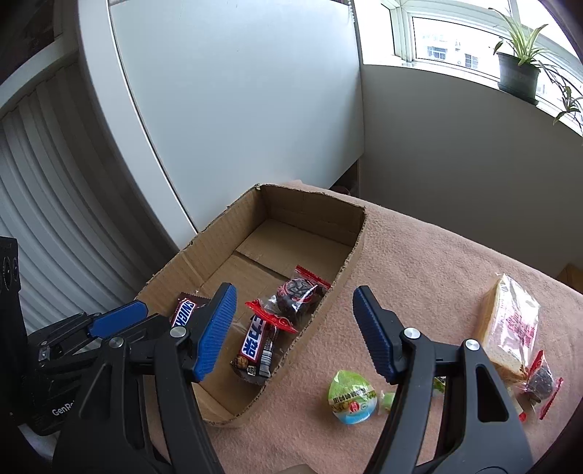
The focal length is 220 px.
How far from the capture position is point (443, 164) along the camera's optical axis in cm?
55.5

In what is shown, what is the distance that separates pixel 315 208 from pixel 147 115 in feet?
0.785

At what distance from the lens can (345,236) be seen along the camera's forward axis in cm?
27.6

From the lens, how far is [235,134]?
31.1 cm

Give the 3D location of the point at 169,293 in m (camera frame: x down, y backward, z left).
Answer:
(0.075, -0.232, 0.146)

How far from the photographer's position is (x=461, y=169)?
1.712 ft

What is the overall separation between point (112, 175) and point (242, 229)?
243mm

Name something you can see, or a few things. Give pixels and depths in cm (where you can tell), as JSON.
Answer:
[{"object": "round green-topped jelly cup", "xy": [352, 399], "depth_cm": 13.9}, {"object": "potted plant", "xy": [519, 69]}, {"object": "wrapped sandwich bread", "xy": [510, 325]}, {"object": "dark cake", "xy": [297, 295], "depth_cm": 20.4}, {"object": "open cardboard box", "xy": [226, 226], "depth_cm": 28.5}, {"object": "pink cloth", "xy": [437, 263], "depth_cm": 23.6}]

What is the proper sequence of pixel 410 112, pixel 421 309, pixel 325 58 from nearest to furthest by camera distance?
pixel 421 309 < pixel 325 58 < pixel 410 112

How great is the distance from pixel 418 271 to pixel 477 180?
0.533 meters

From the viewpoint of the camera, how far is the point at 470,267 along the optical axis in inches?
8.58

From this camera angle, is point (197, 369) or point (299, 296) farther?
point (299, 296)

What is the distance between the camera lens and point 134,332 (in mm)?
107

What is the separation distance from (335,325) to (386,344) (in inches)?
6.00

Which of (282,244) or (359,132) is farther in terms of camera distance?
(359,132)

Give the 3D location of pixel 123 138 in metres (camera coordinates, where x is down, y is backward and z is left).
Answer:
(-0.099, -0.178, 0.184)

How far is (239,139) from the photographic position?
1.055 ft

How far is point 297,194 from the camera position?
0.287m
